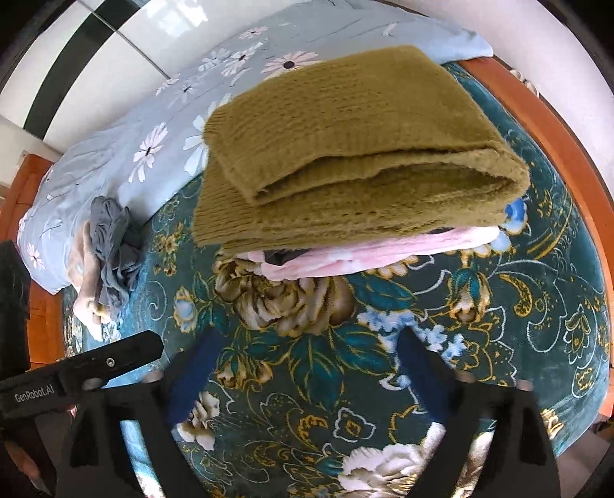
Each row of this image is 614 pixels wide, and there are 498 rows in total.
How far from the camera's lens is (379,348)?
24.9 cm

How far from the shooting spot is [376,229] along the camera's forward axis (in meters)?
0.168

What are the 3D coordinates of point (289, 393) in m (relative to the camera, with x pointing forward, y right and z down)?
(0.274, -0.023, 0.173)

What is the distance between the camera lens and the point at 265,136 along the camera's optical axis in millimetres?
172

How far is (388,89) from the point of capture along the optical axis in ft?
0.499

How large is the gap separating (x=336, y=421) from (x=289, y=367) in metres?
0.095

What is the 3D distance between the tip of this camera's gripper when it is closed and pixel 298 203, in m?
0.084

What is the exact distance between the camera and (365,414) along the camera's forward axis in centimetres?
23.1

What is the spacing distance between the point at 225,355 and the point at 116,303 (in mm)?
371

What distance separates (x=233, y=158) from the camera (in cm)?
18.1

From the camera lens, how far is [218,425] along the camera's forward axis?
0.301m

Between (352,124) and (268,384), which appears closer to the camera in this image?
(352,124)

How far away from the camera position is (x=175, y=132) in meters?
0.460

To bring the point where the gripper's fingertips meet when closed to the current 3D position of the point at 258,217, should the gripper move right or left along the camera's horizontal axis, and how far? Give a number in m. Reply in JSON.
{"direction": "left", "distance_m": 0.036}

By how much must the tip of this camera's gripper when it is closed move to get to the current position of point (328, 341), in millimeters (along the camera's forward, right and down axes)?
(144, 25, 59)

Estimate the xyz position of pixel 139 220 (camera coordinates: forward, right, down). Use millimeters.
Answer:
(486, -425, -105)

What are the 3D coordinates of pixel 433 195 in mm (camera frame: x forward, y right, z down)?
(133, 83, -43)

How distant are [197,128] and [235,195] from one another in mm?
379

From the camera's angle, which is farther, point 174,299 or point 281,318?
point 174,299

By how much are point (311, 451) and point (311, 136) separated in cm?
35.4

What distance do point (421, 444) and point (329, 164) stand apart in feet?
1.026

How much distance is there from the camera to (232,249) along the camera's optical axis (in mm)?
205

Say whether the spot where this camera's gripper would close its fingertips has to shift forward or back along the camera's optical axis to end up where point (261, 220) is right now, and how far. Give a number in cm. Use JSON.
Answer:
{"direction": "forward", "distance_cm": 4.1}

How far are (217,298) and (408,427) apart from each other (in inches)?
12.98

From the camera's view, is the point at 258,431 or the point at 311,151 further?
the point at 258,431

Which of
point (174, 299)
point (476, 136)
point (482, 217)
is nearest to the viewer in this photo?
point (476, 136)

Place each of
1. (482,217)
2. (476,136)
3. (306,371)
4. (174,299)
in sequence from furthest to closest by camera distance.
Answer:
(174,299) > (306,371) > (482,217) > (476,136)
